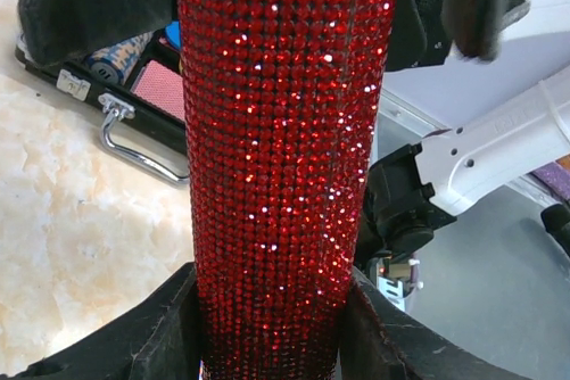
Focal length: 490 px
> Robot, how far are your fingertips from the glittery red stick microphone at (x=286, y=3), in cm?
9.1
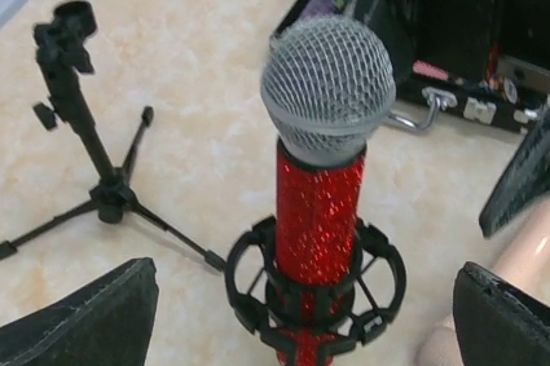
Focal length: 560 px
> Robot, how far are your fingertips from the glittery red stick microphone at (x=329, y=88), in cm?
8.4
